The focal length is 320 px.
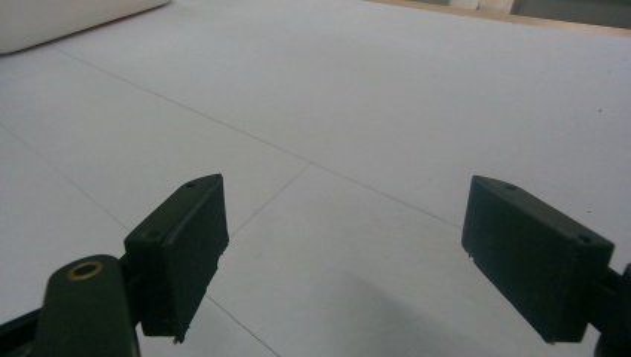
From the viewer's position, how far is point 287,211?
167mm

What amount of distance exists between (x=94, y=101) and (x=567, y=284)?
0.313 metres

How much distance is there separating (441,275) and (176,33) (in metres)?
0.376

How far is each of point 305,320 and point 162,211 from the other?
0.077 metres

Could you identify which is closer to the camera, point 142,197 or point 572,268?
point 572,268

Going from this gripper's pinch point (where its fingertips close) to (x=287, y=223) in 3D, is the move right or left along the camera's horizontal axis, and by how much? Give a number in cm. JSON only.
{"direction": "left", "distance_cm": 2.2}

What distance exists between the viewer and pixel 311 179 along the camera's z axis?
0.184m

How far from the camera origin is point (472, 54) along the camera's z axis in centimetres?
29.4

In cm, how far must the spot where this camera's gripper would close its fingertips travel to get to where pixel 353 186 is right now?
6.7

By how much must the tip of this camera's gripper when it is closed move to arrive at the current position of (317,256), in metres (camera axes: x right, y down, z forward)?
(-0.008, 0.029, 0.035)

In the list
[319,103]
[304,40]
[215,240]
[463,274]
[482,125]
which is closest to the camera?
[215,240]

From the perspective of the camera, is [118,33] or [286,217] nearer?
[286,217]

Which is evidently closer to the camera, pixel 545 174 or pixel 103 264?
pixel 103 264

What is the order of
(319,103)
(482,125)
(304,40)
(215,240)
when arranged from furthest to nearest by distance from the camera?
(304,40) > (319,103) > (482,125) > (215,240)

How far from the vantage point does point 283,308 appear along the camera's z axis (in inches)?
5.12

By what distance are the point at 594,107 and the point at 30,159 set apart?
382 mm

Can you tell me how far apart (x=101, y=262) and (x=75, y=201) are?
147mm

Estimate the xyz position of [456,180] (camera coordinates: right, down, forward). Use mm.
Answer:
(78, 1, 178)

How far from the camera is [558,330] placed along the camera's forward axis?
0.067 meters

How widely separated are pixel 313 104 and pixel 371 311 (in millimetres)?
158

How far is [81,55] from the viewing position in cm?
33.3

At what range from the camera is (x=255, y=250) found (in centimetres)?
15.1

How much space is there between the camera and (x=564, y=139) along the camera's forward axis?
0.200 metres

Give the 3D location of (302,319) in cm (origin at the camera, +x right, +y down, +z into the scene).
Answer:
(-0.5, 5.5, 12.7)

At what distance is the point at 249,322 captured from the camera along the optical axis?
0.416ft

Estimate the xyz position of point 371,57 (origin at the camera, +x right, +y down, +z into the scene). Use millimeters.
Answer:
(52, -112, 298)

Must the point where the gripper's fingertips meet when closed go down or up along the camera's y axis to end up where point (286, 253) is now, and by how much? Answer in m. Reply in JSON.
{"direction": "down", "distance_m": 0.028}
